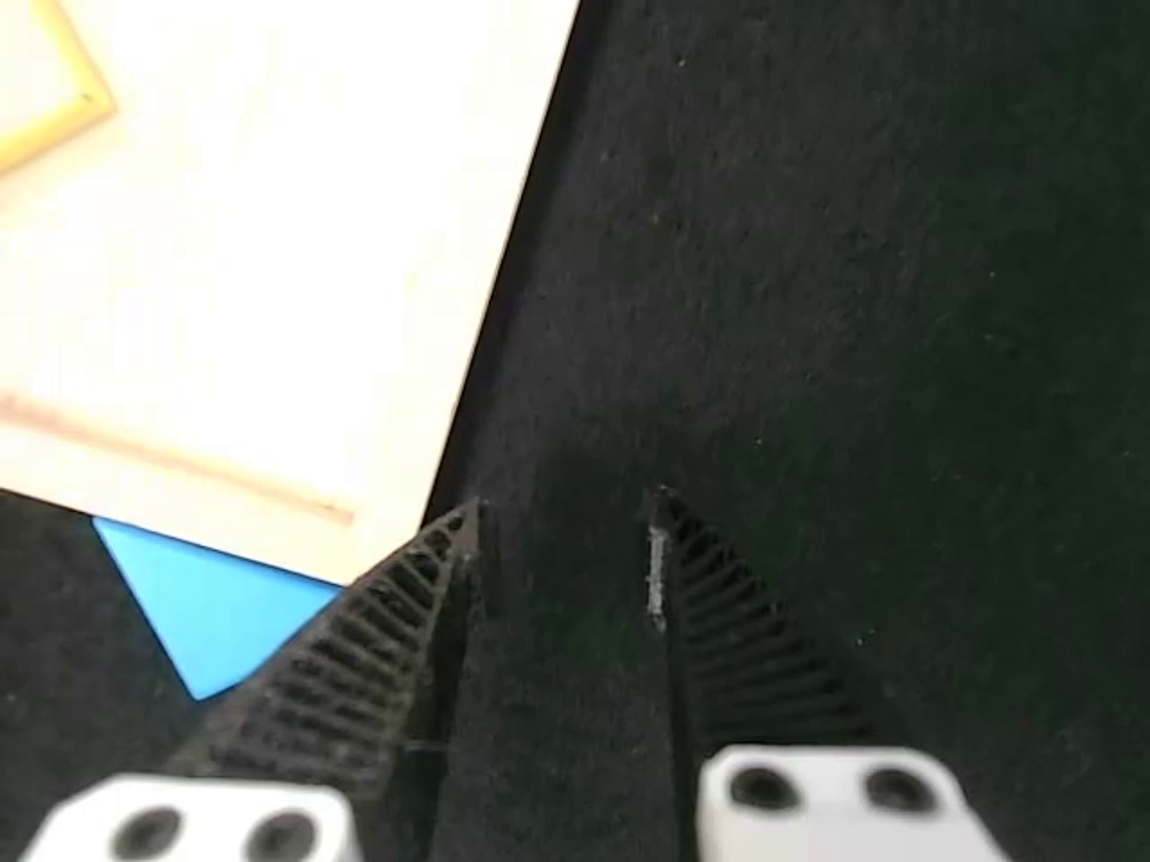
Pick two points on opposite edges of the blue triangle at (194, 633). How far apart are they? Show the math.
Real size ≈ 2.3 cm
Edge pixels: (181, 680), (218, 552)
Size in the image = √((218 − 181)² + (680 − 552)²) = 133 px
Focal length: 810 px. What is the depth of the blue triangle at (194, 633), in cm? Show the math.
Distance = focal length × real size / size in the image = 810 × 2.3 / 133 = 14.0 cm
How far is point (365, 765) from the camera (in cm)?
8.1
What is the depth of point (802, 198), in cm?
14.0
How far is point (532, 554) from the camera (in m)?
0.146
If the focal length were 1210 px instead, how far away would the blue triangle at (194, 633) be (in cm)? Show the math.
Distance = focal length × real size / size in the image = 1210 × 2.3 / 133 = 20.9 cm
